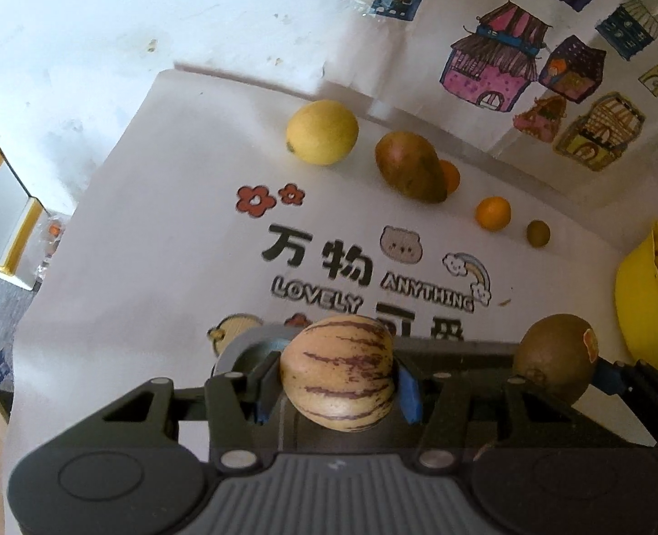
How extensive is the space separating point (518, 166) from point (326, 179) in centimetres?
21.3

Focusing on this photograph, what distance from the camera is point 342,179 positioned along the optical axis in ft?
0.950

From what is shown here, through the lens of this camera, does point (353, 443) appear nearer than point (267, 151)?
Yes

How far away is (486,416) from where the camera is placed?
0.086 metres

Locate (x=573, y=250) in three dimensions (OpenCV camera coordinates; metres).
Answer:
(0.307, -0.024, 0.342)

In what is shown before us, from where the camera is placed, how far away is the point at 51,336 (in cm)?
17.4

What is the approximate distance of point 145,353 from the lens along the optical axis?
193 millimetres

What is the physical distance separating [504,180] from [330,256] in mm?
240

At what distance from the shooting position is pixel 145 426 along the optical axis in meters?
0.065

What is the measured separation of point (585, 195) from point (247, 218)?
0.390 m

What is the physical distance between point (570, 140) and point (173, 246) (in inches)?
14.89

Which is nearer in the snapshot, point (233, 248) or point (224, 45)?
point (233, 248)

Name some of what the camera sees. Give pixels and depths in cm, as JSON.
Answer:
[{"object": "white printed mat", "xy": [153, 237], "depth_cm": 22.7}]

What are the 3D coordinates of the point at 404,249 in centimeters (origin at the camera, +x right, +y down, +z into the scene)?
(6.2, -1.5, 27.6)

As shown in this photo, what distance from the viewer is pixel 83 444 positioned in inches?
2.07

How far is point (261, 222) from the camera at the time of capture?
0.832 ft

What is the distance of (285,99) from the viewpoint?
12.11 inches

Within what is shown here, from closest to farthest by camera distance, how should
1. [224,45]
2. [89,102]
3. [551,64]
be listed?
[551,64]
[224,45]
[89,102]
